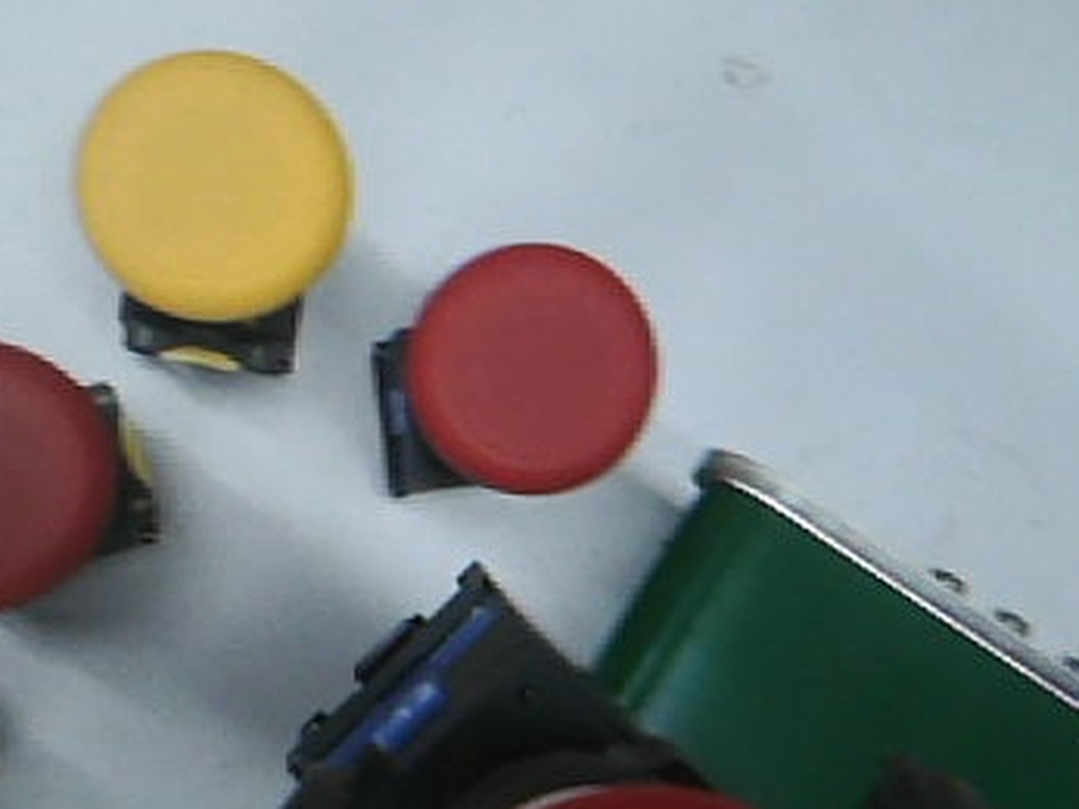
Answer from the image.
Operator: Could you tell me the width of the yellow button seen at (213, 160)? Give it in centimetres.
Robot: 3.7
